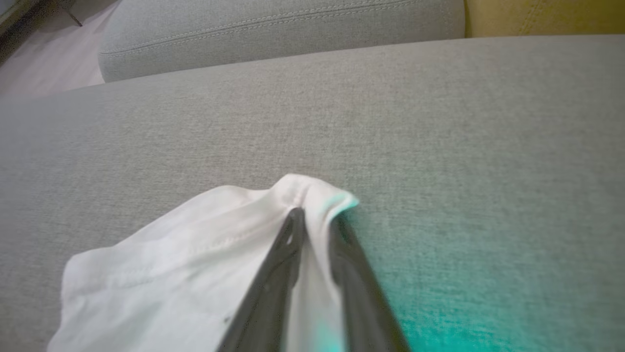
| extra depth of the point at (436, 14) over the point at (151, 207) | 14.0 centimeters |
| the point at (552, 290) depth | 7.5 centimeters |
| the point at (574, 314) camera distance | 7.1 centimeters |
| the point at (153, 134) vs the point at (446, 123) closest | the point at (446, 123) |
